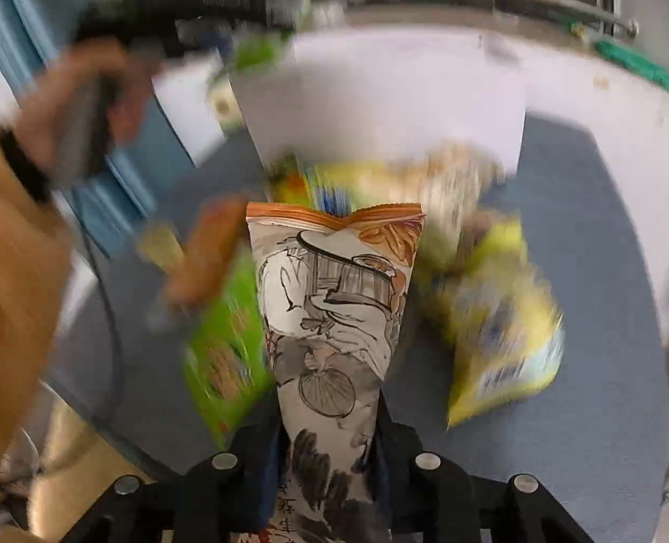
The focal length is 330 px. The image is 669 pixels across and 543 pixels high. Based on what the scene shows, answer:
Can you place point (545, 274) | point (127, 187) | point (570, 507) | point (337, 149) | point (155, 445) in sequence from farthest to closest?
point (127, 187), point (337, 149), point (545, 274), point (155, 445), point (570, 507)

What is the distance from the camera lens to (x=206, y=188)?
0.39 m

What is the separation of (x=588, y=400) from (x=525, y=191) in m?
0.21

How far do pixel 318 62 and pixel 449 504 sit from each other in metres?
0.31

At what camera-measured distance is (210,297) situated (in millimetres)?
245

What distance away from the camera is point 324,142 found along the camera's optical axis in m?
0.32

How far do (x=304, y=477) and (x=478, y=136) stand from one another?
1.026ft

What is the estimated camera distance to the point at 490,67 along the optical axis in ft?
0.72

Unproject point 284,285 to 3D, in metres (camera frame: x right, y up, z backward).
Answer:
(-0.014, -0.004, -0.093)

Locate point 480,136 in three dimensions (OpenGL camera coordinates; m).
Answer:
(0.141, 0.135, -0.277)

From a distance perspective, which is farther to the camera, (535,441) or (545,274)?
(545,274)

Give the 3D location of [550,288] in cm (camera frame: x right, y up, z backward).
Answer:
(16.3, -0.7, -20.9)

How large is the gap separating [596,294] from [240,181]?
0.38 metres

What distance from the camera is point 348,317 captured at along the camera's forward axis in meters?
0.09

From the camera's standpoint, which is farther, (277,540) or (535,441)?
(535,441)

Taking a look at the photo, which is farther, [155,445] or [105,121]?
[155,445]

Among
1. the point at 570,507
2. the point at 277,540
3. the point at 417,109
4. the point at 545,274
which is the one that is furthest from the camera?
the point at 417,109

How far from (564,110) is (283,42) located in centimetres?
43.5

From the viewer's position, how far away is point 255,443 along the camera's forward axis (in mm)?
80

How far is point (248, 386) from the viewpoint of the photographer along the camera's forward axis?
0.17 meters

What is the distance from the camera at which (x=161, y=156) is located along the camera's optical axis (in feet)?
2.19

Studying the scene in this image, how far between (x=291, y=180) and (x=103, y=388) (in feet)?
0.84

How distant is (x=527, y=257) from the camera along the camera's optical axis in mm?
230
